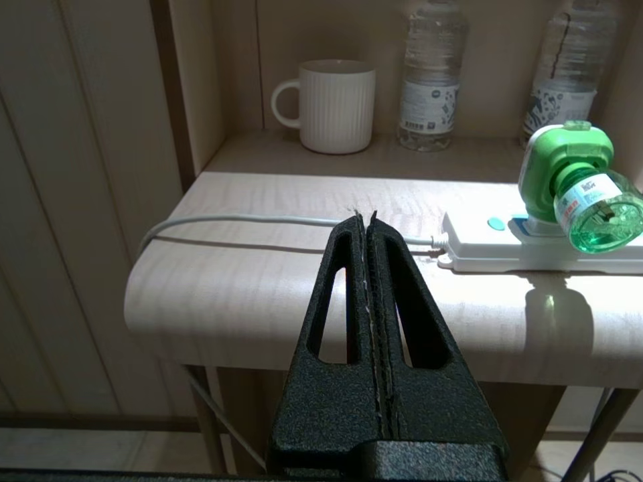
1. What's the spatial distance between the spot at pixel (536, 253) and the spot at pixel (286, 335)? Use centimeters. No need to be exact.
about 18 cm
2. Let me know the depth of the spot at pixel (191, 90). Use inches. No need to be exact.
about 16 in
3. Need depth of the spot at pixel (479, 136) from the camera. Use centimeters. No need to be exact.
about 53 cm
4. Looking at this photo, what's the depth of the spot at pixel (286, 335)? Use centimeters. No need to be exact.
about 29 cm
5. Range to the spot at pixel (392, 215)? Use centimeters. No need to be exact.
about 38 cm
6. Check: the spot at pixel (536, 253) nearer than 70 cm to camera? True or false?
true
